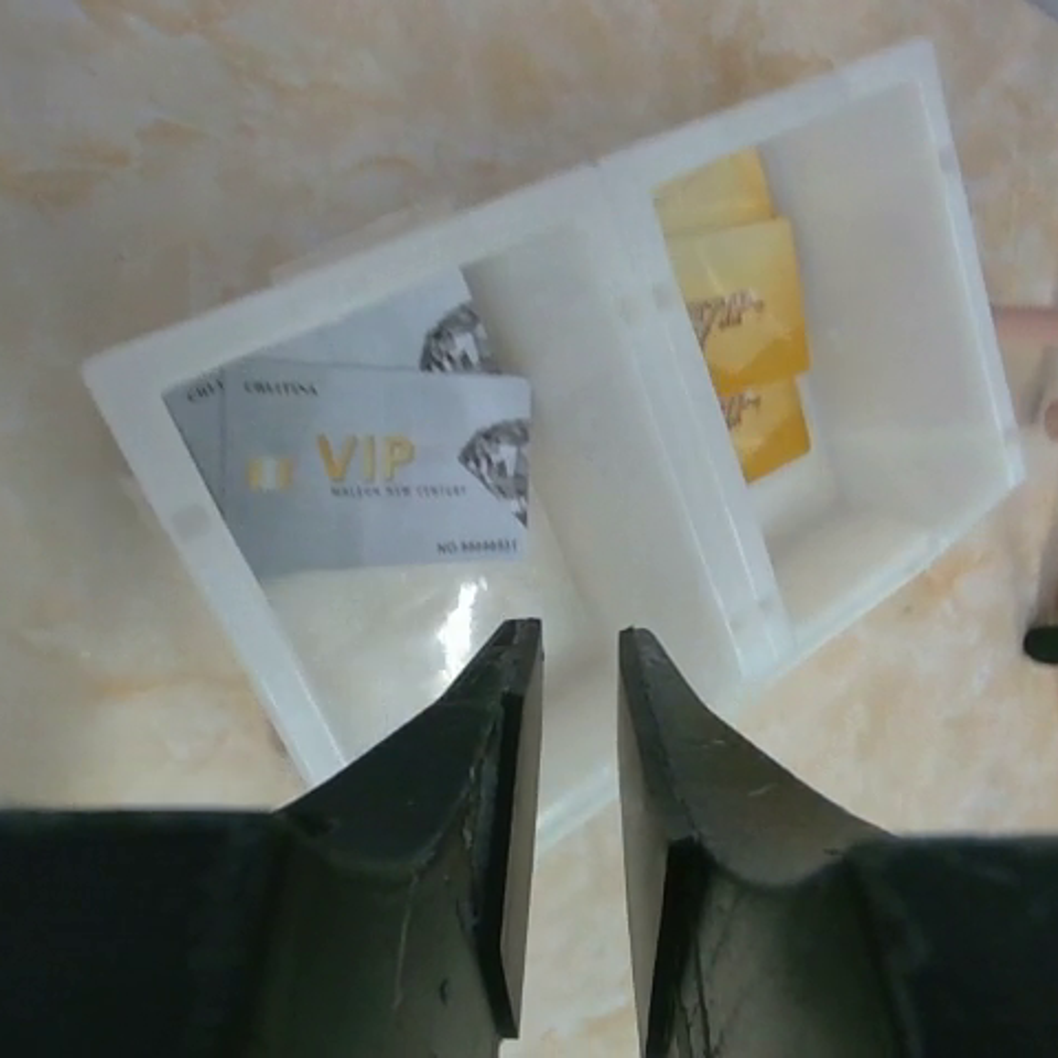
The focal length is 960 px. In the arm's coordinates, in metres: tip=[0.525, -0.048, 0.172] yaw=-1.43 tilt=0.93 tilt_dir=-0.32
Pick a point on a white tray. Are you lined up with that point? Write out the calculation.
White tray: pixel (724, 563)
Going straight down, the gripper lands at: (334, 572)
Gap right in the image ≈ 0.086 m
Gap up in the image ≈ 0.004 m
Image right, in the arm's axes = (cos(yaw), sin(yaw)) = (cos(-1.43), sin(-1.43)) = (0.140, -0.990)
Image up, in the arm's axes = (-sin(yaw), cos(yaw)) = (0.990, 0.140)
Move = gap right * image right + gap up * image up = 0.086 * (0.140, -0.990) + 0.004 * (0.990, 0.140) = (0.016, -0.085) m
Target = tip + move = (0.525, -0.048) + (0.016, -0.085) = (0.541, -0.133) m
Distance to move = sqrt(0.016^2 + (-0.085)^2) = 0.086 m
Lined up (within 0.02 m)? 0.086 >= 0.02, so no
